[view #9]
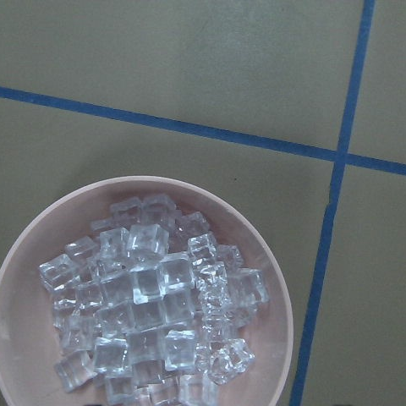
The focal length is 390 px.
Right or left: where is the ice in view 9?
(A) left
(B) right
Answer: A
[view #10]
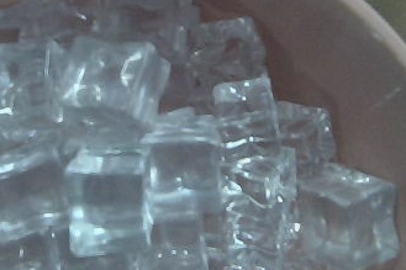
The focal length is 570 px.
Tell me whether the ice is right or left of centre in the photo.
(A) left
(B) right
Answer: A
